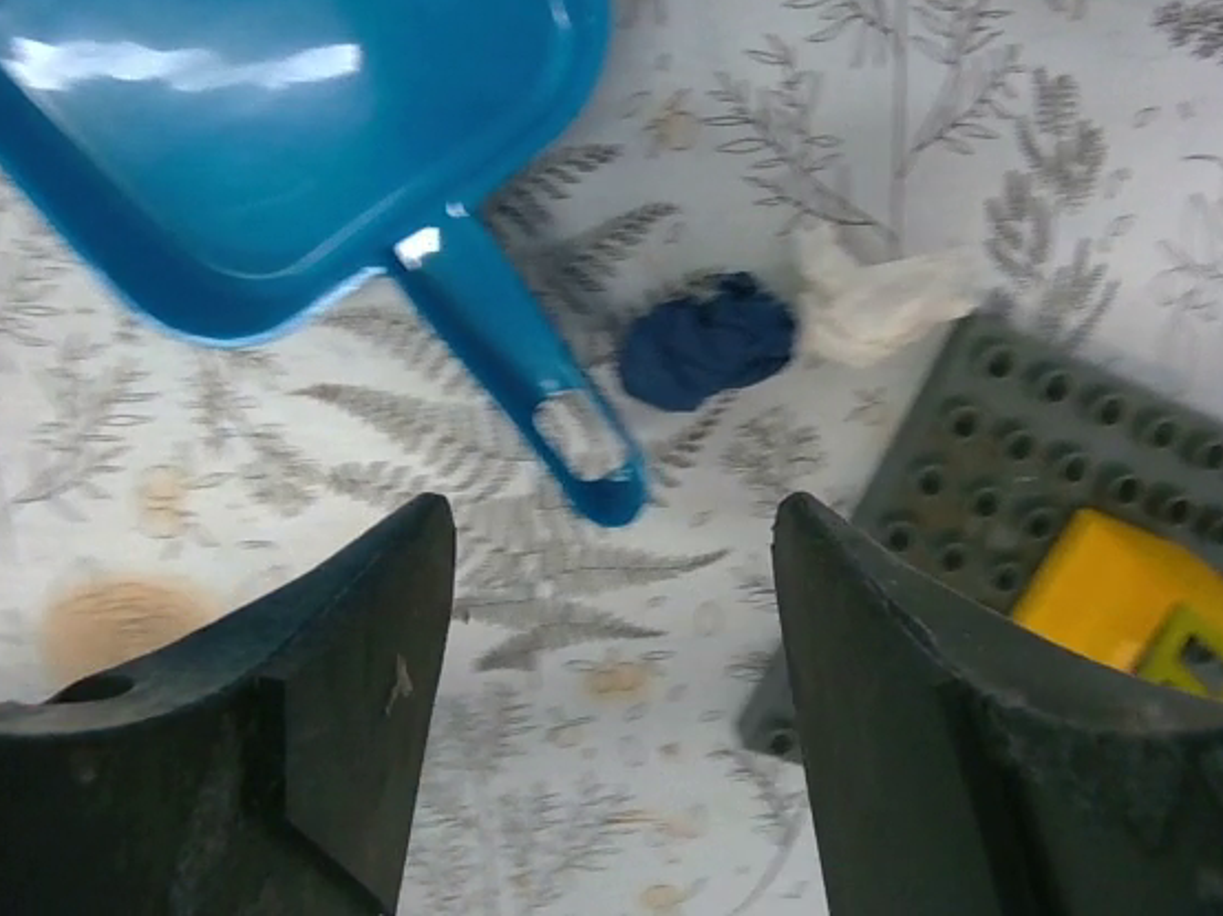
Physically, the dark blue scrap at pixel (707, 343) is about 3.7 centimetres in length.
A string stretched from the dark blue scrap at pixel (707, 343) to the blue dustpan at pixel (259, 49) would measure 10.9 centimetres.
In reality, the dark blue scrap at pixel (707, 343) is 2.1 centimetres wide.
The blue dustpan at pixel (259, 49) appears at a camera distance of 19.4 centimetres.
